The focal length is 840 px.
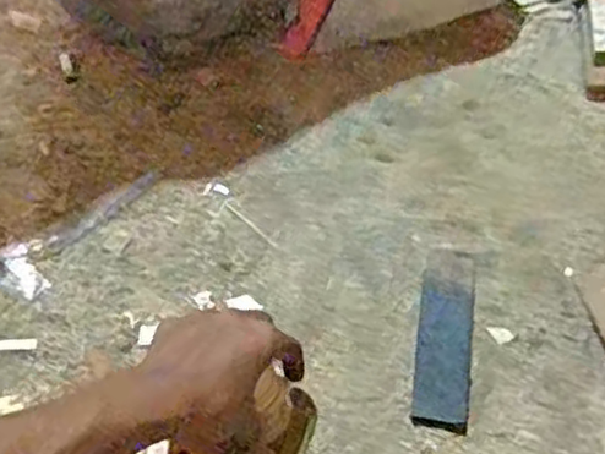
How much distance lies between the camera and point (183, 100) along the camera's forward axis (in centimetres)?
78.1

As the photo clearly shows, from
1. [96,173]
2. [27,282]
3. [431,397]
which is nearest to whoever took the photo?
[431,397]

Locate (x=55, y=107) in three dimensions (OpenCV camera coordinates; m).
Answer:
(-0.236, -0.114, 0.800)

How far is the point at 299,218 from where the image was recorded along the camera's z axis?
2.363 feet

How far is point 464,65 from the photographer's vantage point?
0.805 meters

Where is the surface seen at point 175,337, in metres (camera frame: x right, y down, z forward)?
(-0.078, 0.068, 0.510)

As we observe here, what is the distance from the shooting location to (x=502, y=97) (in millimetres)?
782

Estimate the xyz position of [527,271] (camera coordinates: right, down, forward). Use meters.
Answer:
(0.179, 0.036, 0.680)

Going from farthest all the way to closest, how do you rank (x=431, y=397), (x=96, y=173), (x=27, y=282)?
(x=96, y=173)
(x=27, y=282)
(x=431, y=397)

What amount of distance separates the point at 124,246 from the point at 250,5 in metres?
0.250

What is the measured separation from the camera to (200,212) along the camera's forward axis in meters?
0.729

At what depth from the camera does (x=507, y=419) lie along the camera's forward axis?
617mm

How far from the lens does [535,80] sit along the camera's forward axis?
0.790 m

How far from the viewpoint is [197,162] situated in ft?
2.479

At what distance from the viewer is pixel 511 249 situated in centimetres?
68.8

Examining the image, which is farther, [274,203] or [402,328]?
[274,203]

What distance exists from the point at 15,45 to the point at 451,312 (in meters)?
0.501

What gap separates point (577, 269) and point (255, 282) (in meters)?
0.258

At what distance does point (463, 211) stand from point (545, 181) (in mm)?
80

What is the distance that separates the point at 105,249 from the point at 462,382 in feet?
1.027

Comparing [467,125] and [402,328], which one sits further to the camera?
[467,125]

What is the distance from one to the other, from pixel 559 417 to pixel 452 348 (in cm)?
9.1
